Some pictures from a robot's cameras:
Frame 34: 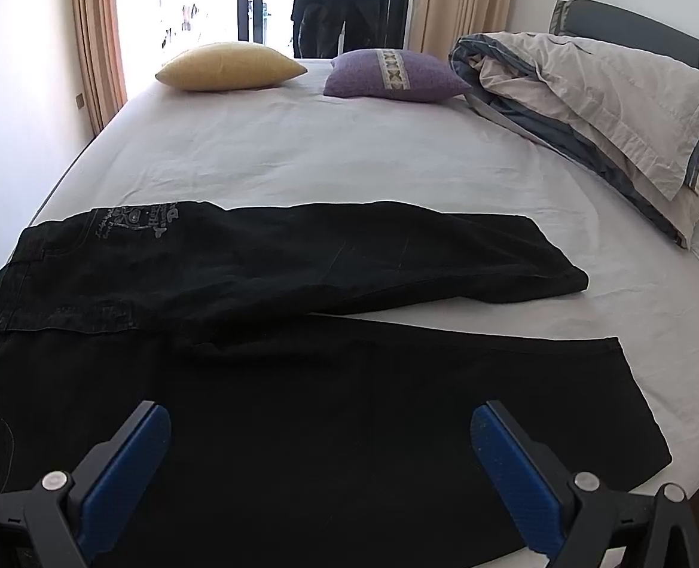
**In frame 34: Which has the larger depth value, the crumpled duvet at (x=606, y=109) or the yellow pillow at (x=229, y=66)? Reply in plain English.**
the yellow pillow

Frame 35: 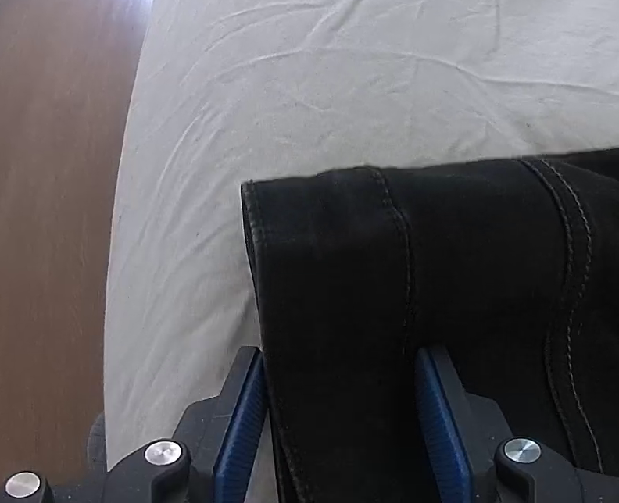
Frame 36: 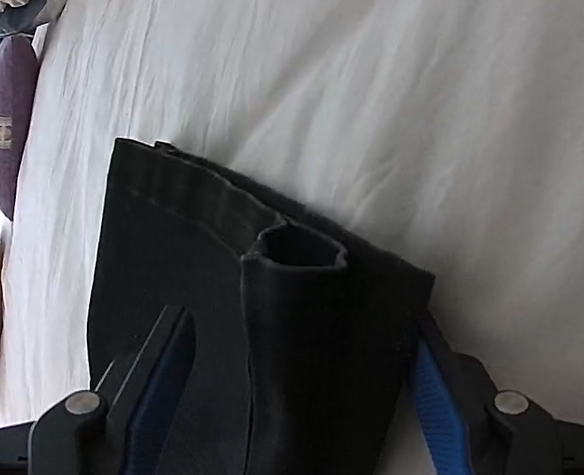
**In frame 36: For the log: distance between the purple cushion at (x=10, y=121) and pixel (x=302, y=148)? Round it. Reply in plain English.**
97 centimeters

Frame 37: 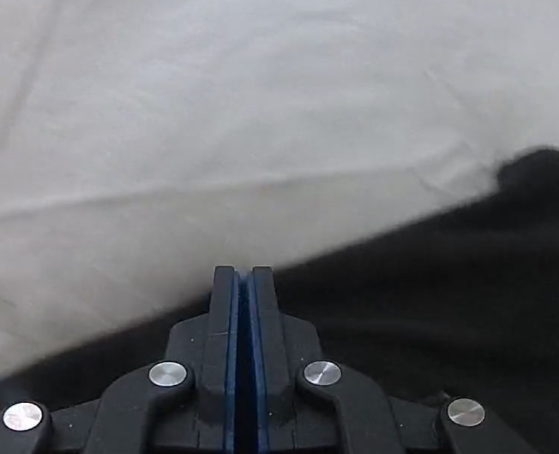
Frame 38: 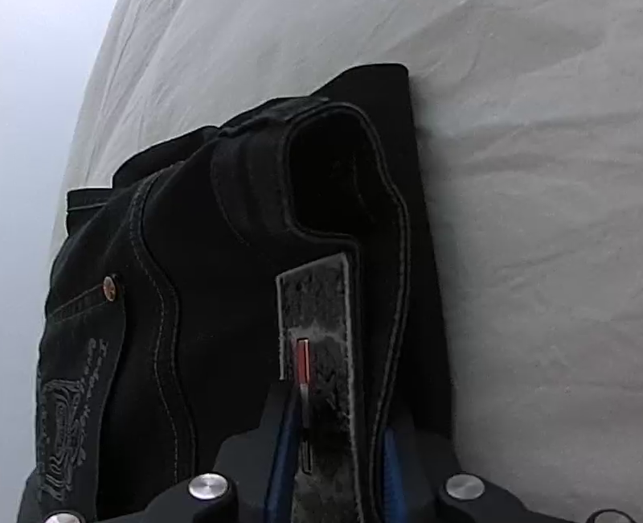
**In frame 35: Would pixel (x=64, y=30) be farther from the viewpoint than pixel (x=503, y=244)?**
yes

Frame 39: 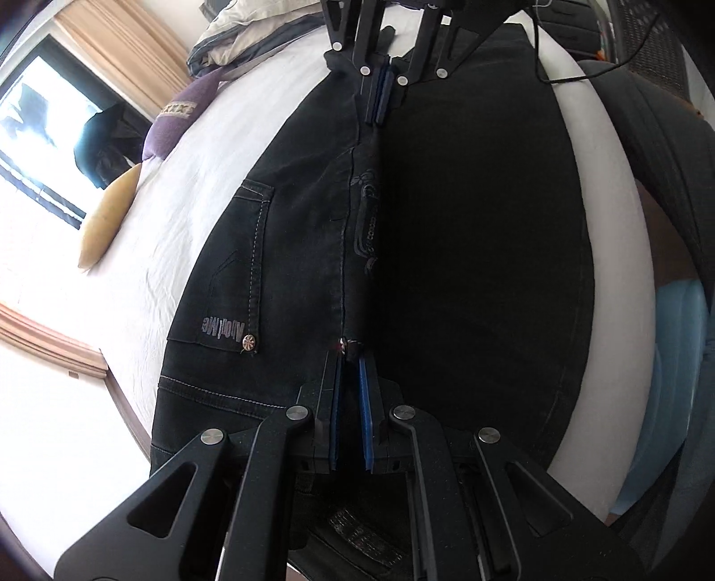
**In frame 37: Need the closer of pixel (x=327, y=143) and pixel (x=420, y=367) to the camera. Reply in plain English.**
The nearer one is pixel (x=420, y=367).

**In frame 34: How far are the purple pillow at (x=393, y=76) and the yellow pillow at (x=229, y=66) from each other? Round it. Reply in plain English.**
It's about 47 centimeters.

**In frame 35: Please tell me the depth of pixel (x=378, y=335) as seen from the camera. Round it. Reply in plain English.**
It's roughly 11 centimeters from the lens.

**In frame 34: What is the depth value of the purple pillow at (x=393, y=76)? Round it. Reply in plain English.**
94 centimeters, roughly.

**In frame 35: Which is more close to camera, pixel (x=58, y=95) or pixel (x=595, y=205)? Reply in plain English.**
The closer one is pixel (x=595, y=205).

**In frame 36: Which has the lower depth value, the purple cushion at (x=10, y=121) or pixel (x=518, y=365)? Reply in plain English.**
Pixel (x=518, y=365) is in front.

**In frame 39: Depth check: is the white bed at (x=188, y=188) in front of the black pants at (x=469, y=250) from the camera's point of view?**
no

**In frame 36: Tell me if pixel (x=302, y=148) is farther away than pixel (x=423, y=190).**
yes

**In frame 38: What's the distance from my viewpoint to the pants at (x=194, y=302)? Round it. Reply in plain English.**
Depth: 15 centimeters.

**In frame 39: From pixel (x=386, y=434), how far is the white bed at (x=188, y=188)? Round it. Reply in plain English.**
Roughly 54 centimeters.

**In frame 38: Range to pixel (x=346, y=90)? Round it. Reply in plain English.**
Somewhere near 14 centimeters.

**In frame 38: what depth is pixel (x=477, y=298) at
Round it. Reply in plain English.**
That's 11 centimeters.

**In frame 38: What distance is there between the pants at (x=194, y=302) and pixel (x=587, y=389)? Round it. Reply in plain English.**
Close to 12 centimeters.

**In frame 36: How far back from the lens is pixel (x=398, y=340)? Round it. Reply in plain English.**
12 centimeters or so.

